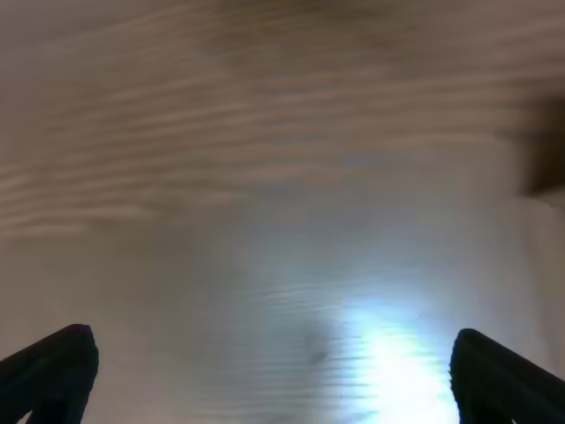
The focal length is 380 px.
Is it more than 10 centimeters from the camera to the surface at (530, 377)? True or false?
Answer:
false
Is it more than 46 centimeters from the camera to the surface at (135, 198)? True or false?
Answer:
false
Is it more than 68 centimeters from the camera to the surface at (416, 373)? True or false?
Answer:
false
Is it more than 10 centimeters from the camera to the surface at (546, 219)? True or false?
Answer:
true
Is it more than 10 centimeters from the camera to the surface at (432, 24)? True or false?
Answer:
true
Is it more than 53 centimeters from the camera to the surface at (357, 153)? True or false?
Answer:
false
